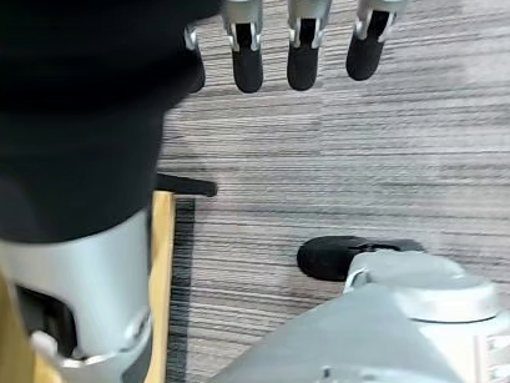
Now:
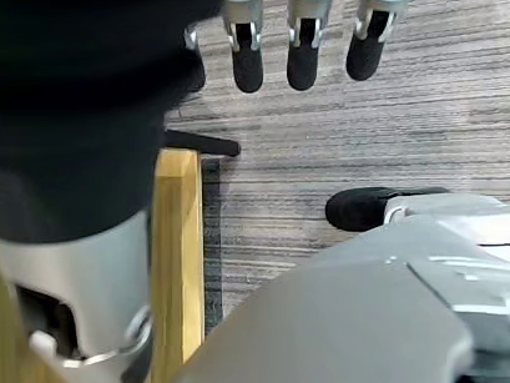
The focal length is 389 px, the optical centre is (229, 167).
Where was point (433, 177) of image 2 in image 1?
[403, 229]
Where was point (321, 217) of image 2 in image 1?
[292, 264]
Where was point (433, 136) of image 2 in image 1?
[404, 188]
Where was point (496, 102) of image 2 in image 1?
[466, 159]
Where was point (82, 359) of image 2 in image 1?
on the gripper
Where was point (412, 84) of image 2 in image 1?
[386, 136]
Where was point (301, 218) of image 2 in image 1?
[272, 264]
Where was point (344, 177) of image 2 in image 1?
[318, 224]
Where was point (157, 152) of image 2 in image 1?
on the gripper
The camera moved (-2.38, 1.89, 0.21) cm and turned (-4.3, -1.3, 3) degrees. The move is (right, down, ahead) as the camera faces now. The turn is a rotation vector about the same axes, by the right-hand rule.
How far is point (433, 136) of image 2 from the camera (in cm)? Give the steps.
In image 1: (404, 188)
Lens distortion: small
Without the rotation = (404, 188) rotated by (4.3, 1.3, -3) degrees = (415, 149)
Parallax in x = 415 − 433 = -18 px
Pixels from centre = 415 − 229 = 186 px
Depth = (focal length × move right − pixels from centre × move ahead) ÷ parallax = (389 × (-2.38) − 186 × 0.21) ÷ (-18) = (-925.82 − 39.06) ÷ (-18) = -964.88 ÷ (-18) = 53.6 cm
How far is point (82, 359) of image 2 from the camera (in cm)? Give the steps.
In image 1: it moves with the camera, so can't triangulate
Depth ≈ 7.5 cm
